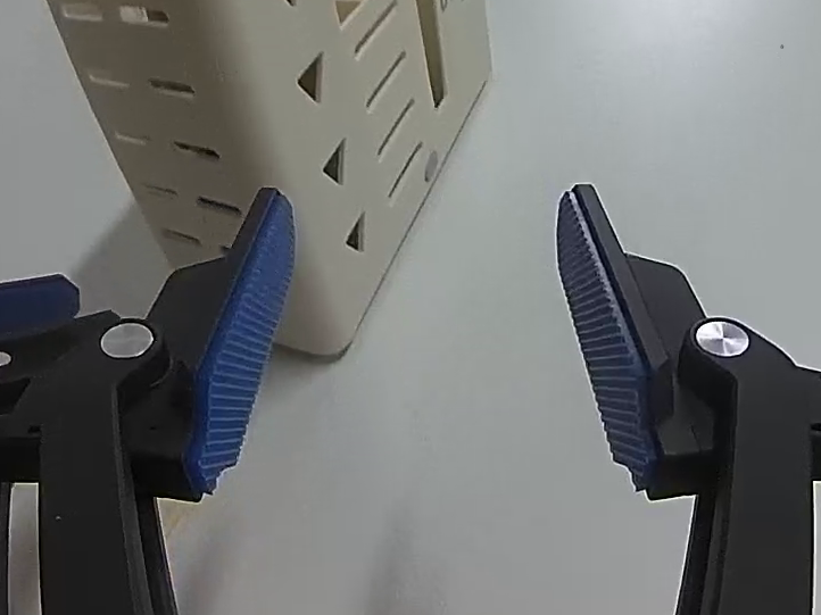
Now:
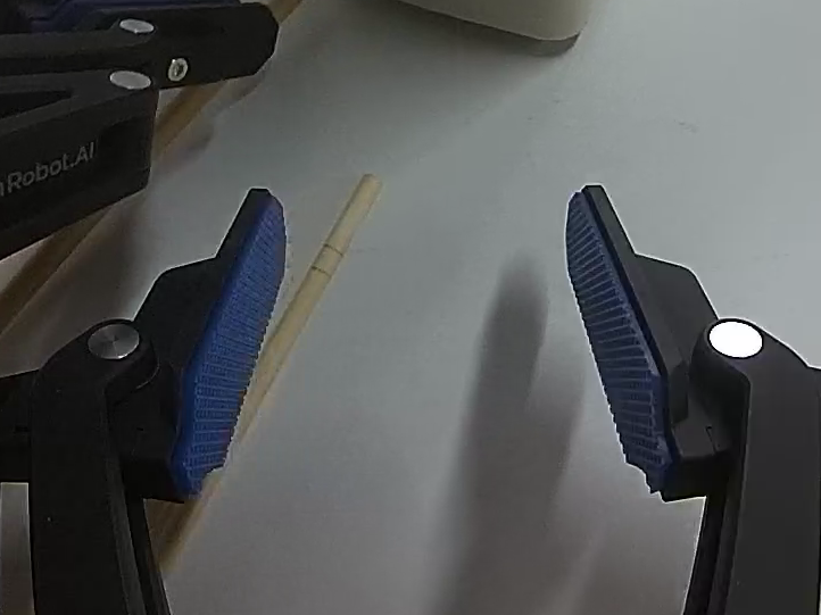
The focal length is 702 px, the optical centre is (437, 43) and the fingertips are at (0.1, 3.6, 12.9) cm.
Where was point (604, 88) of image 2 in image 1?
[378, 380]
